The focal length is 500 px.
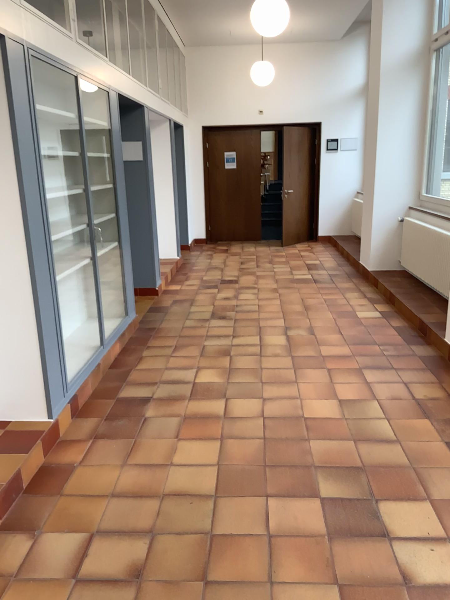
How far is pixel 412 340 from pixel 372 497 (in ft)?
7.25

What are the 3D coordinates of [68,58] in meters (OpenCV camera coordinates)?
(-1.00, -1.50, 3.21)

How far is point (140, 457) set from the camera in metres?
2.68

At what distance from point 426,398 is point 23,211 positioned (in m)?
2.68

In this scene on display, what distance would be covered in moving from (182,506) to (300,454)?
71cm

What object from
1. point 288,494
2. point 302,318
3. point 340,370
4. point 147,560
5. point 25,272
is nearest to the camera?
point 147,560

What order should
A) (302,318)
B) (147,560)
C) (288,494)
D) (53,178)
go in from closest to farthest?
(147,560), (288,494), (53,178), (302,318)

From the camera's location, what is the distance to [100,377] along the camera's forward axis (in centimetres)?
367

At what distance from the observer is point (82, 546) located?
6.81ft

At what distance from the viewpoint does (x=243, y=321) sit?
4832 millimetres

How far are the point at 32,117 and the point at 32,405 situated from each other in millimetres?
1609

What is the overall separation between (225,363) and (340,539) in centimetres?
193

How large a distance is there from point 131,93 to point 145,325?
218 cm

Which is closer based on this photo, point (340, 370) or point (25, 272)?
point (25, 272)

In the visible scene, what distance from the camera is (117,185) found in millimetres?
4559

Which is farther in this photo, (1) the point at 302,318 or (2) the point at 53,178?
(1) the point at 302,318

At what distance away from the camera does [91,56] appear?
3.70 m

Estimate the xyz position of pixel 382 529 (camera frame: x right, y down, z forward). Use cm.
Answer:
(67, 100, 212)

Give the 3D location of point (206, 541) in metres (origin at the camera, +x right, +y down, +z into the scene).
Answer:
(-0.07, 1.02, 2.07)

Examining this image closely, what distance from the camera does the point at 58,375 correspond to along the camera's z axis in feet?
9.72

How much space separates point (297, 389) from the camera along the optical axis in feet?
11.2

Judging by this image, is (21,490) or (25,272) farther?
(25,272)

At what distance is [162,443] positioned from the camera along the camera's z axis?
281 cm
